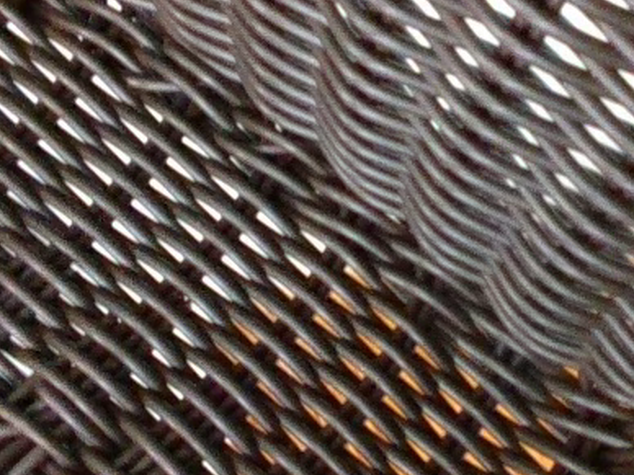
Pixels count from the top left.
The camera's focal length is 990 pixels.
Measured point to point, the black basket at (347,224) and point (107,335) are 54 millimetres apart.
The distance of point (201,196) from point (69,2) is about 57 millimetres.
The black basket at (347,224) sits 211 millimetres from the camera.
Seen from the camera, point (245,464) lies at a depth of 193 millimetres.
Relative to the camera, point (507,41) sits at a depth of 170 millimetres.
Between point (107,335) and point (486,75), the one that lies farther from the camera is point (107,335).
Seen from the camera, point (327,467) lies at a depth of 194 millimetres.
